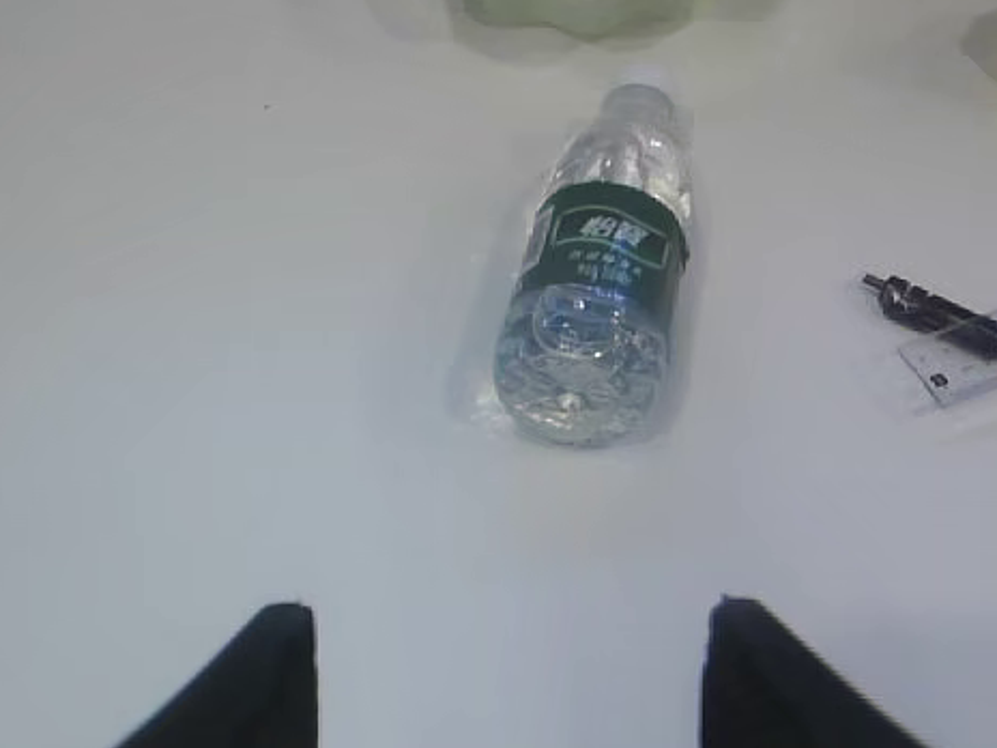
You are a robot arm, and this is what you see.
Input: How much more must the gripper move forward for its fingers to be level with the bottle at (581, 364)? (Unit: millimetres) Leave out the unit.
Output: 238
Input: The gripper must shift which way to line up with the bottle at (581, 364), left or right?
Output: right
